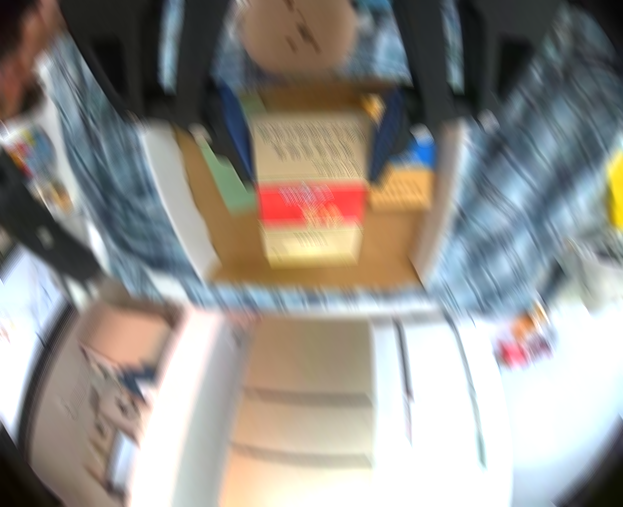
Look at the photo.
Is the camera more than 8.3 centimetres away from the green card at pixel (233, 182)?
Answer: Yes
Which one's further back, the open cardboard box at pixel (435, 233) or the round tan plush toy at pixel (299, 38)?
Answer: The open cardboard box is the more distant one.
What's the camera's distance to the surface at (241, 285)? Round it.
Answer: The surface at (241, 285) sits about 25 centimetres away.
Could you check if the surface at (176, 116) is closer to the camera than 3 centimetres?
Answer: No
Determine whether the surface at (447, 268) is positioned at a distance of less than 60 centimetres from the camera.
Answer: Yes
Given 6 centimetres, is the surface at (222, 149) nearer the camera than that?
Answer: No
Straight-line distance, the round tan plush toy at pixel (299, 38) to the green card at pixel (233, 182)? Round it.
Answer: Just about 14 centimetres.
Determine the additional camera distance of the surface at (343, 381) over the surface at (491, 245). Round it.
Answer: By about 59 centimetres.
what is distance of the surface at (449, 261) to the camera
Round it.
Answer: Its depth is about 25 centimetres.
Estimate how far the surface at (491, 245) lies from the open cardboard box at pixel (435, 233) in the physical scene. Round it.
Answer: Estimated: 9 centimetres.
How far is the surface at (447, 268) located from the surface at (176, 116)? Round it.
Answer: About 29 centimetres apart.
